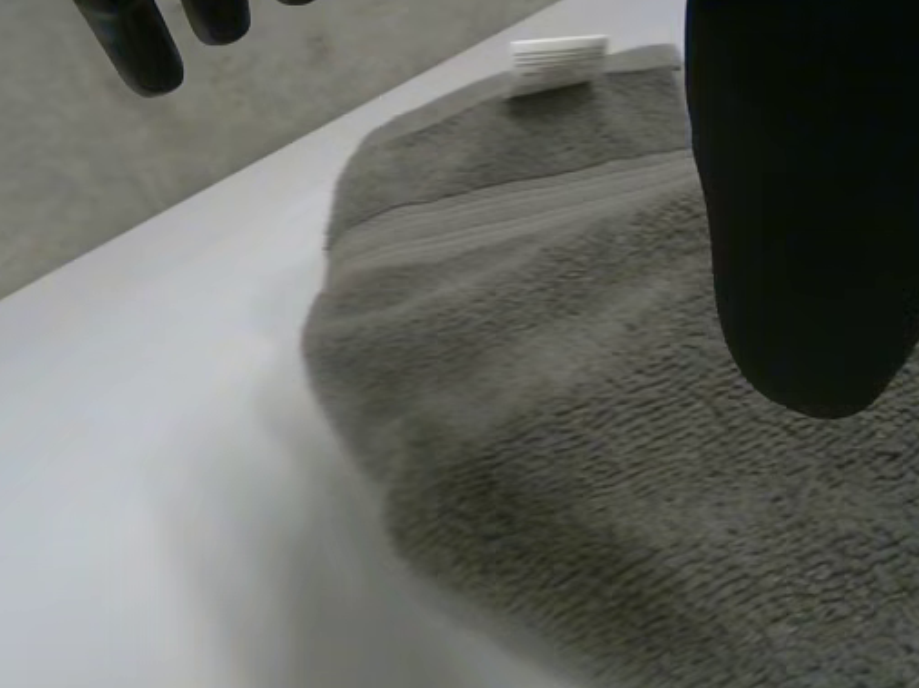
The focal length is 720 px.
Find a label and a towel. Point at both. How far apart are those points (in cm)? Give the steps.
Label: at (558, 58), depth ≈ 33.2 cm
Towel: at (620, 442), depth ≈ 18.9 cm
Gap across the image ≈ 14.4 cm
Depth gap = 33.2 − 18.9 = 14.3 cm
Straight-line distance = √(gap across the image² + depth gap²) = √(14.4² + 14.3²) = 20.3 cm
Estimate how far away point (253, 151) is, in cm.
69.4
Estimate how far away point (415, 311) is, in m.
0.268
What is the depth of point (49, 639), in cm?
24.1
